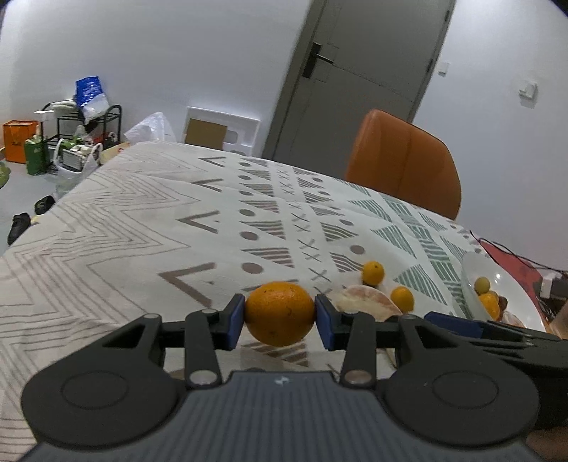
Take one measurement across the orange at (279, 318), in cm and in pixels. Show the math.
True size ≈ 3.4 cm
Opposite edges: (279, 281), (279, 347)
Size in the image = 347 − 281 = 66 px
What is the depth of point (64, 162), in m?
1.115
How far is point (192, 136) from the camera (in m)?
1.476
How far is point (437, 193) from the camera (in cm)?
76.8
